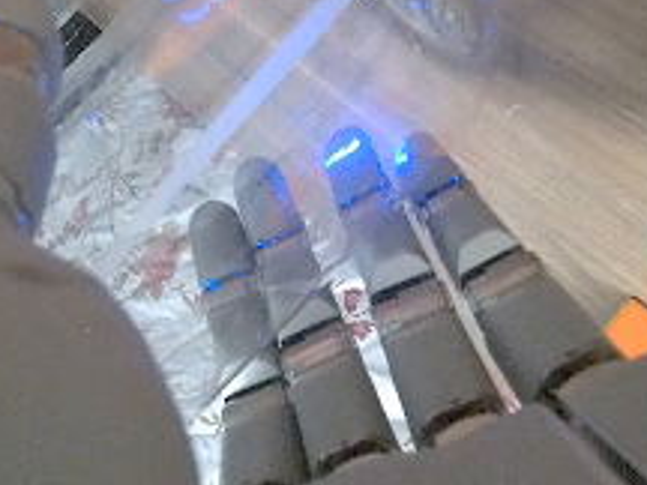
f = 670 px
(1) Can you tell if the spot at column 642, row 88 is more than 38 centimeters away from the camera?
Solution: no
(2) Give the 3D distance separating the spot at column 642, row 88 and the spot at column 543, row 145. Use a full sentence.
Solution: The vector from the spot at column 642, row 88 to the spot at column 543, row 145 has a length of 5.6 centimeters.
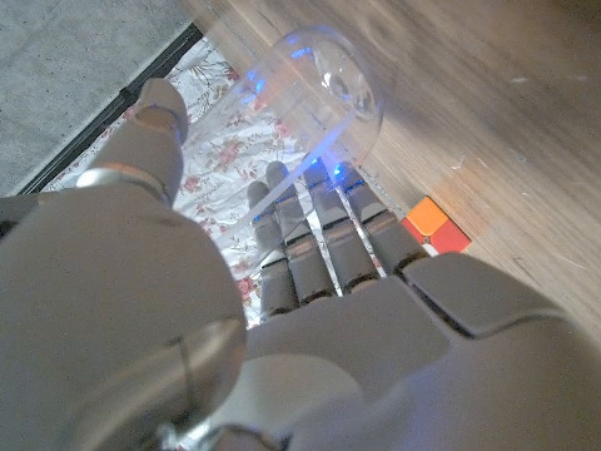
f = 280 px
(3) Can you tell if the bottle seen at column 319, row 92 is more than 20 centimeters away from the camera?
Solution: no
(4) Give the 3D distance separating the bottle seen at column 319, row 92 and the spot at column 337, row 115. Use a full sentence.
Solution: The vector from the bottle seen at column 319, row 92 to the spot at column 337, row 115 has a length of 1.2 centimeters.
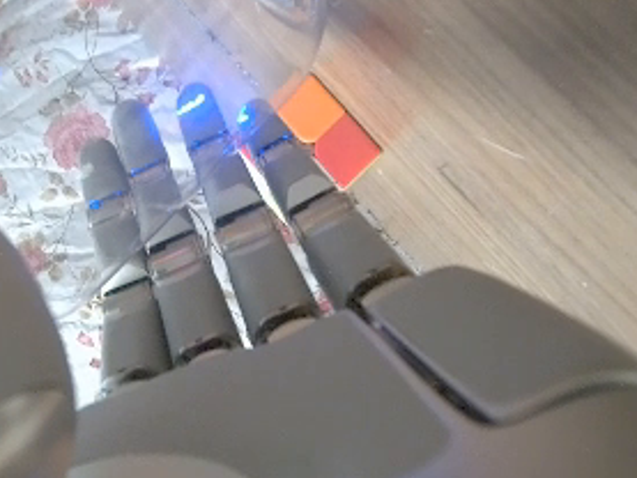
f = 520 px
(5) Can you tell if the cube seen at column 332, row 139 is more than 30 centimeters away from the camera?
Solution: no
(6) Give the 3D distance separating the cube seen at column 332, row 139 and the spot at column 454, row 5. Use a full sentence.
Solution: The vector from the cube seen at column 332, row 139 to the spot at column 454, row 5 has a length of 11.1 centimeters.
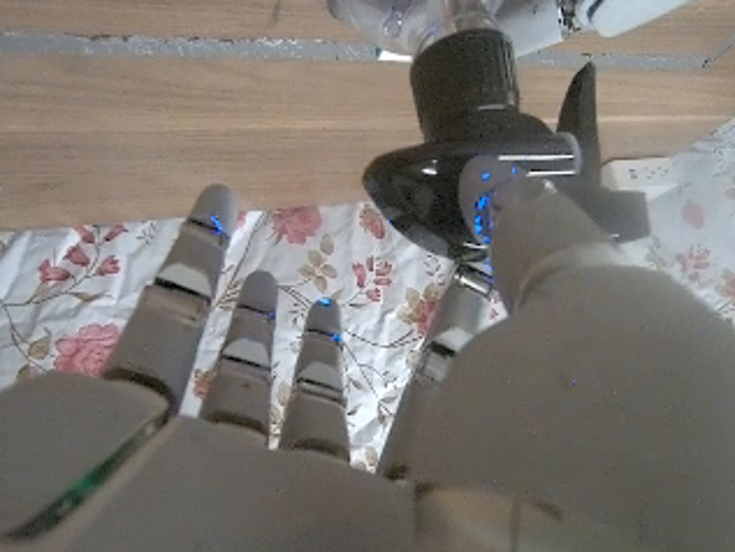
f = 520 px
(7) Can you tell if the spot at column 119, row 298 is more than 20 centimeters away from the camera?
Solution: yes
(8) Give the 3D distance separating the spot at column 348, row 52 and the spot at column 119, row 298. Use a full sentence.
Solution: The vector from the spot at column 348, row 52 to the spot at column 119, row 298 has a length of 33.2 centimeters.
